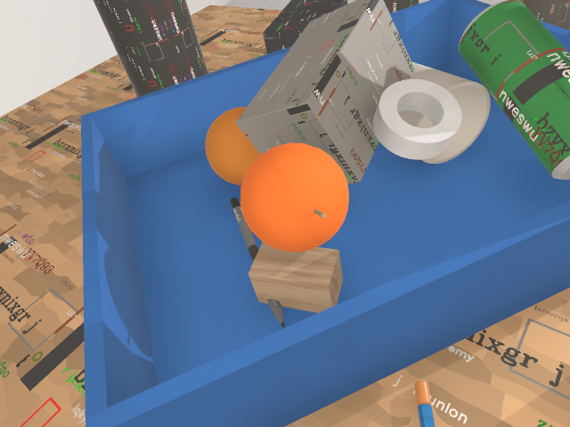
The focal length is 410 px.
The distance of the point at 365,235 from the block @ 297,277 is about 8.2 cm.
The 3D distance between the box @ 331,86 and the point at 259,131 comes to 5.9 cm.
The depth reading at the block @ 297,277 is 25.2 cm.
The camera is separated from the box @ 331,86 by 26.6 cm.
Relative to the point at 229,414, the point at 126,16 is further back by 20.2 cm.
